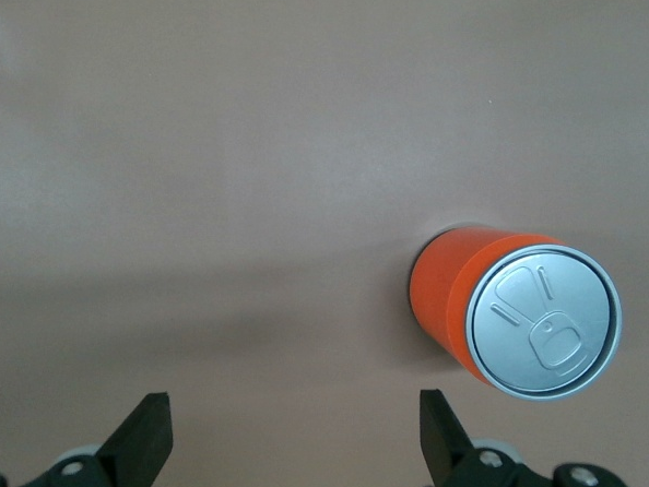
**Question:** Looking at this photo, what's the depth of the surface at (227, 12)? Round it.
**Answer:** around 0.57 m

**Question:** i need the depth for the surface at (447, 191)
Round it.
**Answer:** around 0.61 m

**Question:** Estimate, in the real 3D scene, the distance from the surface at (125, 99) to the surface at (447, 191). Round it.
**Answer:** around 0.47 m

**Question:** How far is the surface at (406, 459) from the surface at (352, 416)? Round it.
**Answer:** around 0.11 m

